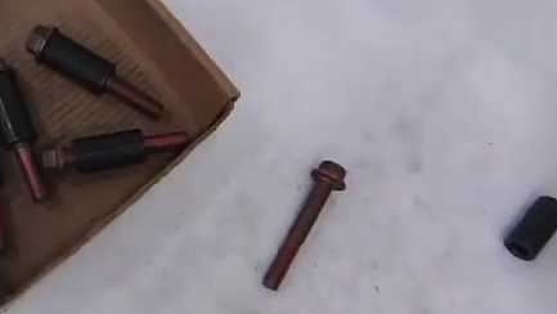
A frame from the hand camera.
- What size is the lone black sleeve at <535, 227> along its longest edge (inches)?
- 1.5 in
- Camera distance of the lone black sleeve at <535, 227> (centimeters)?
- 34.5 cm
